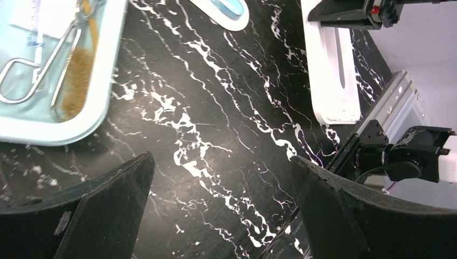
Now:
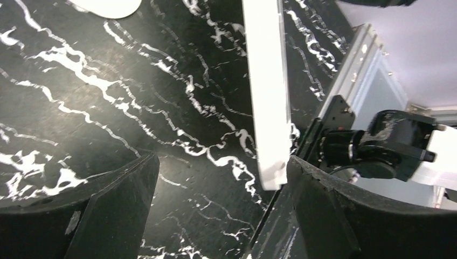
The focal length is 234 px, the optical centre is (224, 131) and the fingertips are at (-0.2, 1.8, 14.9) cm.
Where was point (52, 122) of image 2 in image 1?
[185, 82]
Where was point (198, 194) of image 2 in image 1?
[260, 161]
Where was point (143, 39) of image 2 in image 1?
[244, 47]
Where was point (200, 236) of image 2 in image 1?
[256, 193]
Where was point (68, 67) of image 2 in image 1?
[200, 53]
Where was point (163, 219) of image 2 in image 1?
[234, 170]
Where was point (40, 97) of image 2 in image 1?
[182, 66]
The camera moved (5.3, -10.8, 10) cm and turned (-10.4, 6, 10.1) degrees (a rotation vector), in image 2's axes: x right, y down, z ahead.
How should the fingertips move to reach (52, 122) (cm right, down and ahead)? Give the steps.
Same point in image 1: (185, 82)
Lens distortion: small
Corrected for the turn = (185, 82) rotated by (10.4, -6, -10.1) degrees = (144, 44)
Shift in x = 144 - 52 = 92 px
Pixels from centre = 144 - 224 = -80 px
Depth = (focal length · move right - pixels from centre · move ahead) / shift = (234 · 5.3 - (-80) · 10) / 92 = (1240.2 - (-800)) / 92 = 2040.2 / 92 = 22.2 cm
Right of the camera ≈ -16.6 cm
Down from the camera ≈ -0.9 cm
From the fingertips = (right, down, depth) - fingertips = (-16.6, -0.9, 22.2) - (-0.2, 1.8, 14.9) = (-16.4, -2.7, 7.3) cm
Between the fingers? no
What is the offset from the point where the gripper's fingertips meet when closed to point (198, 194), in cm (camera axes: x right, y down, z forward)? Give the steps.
Same point in image 1: (260, 161)
Lens distortion: small
Corrected for the turn = (260, 161) rotated by (10.4, -6, -10.1) degrees = (236, 114)
Shift in y = 114 - 194 = -80 px
Pixels from centre = 114 - 131 = -17 px
Depth = (focal length · move down - pixels from centre · move ahead) / shift = (234 · (-10.8) - (-17) · 10) / (-80) = (-2527.2 - (-170)) / (-80) = -2357.2 / (-80) = 29.5 cm
Right of the camera = (x - centre x) · depth / focal length = (198 - 224) · 29.5 / 234 = -3.3 cm
Down from the camera = (y - centre y) · depth / focal length = (194 - 131) · 29.5 / 234 = 7.9 cm
From the fingertips = (right, down, depth) - fingertips = (-3.3, 7.9, 29.5) - (-0.2, 1.8, 14.9) = (-3.1, 6.1, 14.6) cm
Between the fingers? no
